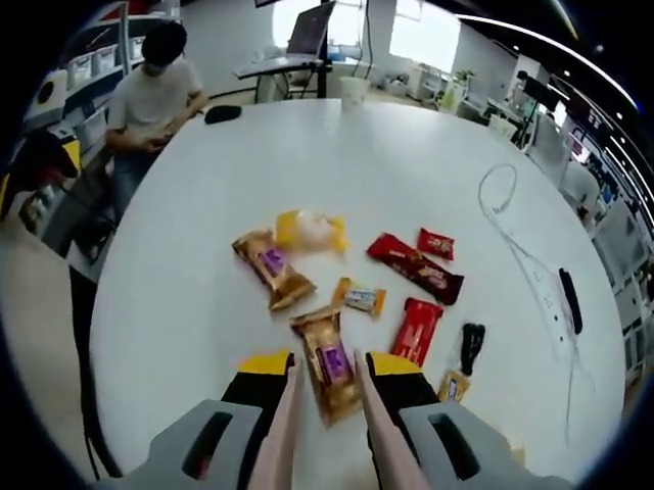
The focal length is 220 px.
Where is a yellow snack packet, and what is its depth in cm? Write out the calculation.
Position in the image: (302, 230)
Opposite edges: (276, 229), (343, 231)
Apparent span = √((343 − 276)² + (231 − 229)²) = 67 px
Actual span ≈ 6.5 cm
Distance from the camera = focal length × actual span / apparent span = 220 × 6.5 / 67 = 21.3 cm
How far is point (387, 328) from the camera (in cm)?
16.7
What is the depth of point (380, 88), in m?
3.544
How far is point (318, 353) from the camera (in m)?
0.138
